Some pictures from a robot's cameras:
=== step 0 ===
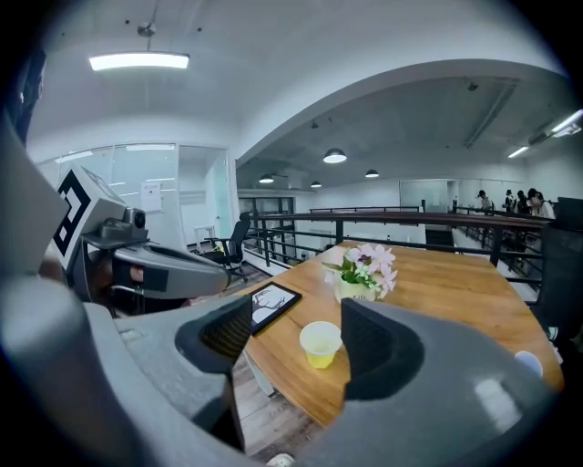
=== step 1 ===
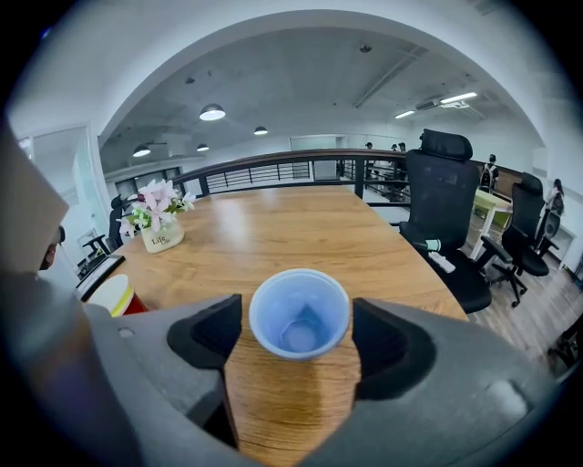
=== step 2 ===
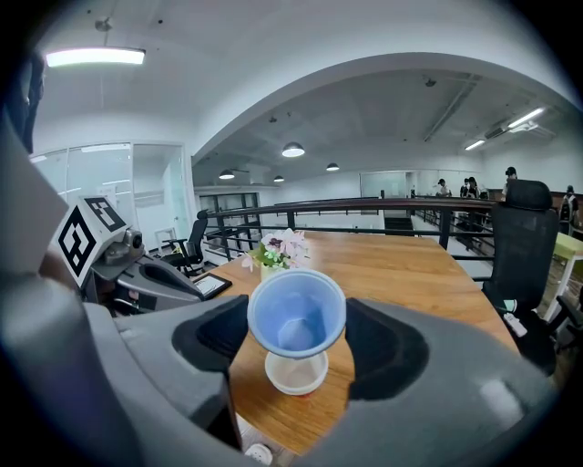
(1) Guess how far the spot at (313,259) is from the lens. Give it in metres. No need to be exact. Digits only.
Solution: 0.6
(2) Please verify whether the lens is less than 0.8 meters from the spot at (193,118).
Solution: No.
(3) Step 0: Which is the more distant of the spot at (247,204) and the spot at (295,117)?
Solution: spot at (247,204)
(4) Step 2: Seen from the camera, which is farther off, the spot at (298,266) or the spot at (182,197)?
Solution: spot at (182,197)
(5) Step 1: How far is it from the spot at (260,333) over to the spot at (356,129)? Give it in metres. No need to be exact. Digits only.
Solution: 6.5
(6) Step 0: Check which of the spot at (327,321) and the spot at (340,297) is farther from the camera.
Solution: spot at (340,297)
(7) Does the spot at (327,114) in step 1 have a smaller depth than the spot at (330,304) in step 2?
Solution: No.
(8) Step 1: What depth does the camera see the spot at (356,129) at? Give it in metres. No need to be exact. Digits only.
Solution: 4.5
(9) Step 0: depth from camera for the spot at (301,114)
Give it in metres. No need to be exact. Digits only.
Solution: 1.3
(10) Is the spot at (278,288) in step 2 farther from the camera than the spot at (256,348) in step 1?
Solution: No.
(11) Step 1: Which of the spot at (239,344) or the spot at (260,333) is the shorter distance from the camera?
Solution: spot at (260,333)
